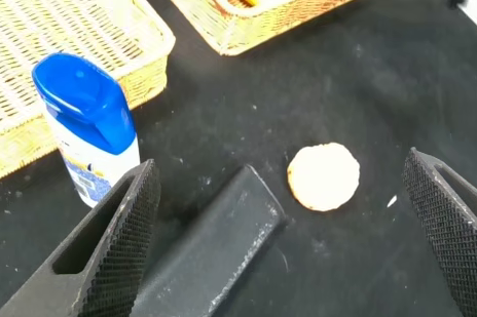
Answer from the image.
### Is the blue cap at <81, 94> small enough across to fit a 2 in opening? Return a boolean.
True

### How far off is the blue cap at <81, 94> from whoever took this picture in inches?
Around 6.7 in

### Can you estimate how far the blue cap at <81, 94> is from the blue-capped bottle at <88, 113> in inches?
Around 0.4 in

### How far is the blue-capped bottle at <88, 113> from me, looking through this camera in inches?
Around 6.7 in

